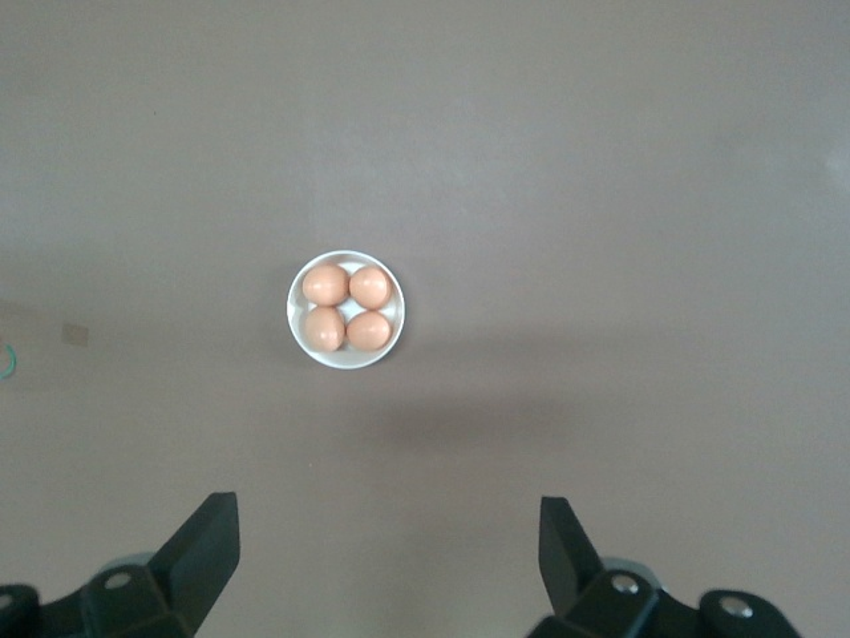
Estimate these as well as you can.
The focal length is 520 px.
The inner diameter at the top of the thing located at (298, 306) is 11.2 centimeters.
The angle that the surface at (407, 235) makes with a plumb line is 90°.
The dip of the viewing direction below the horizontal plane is 82°.
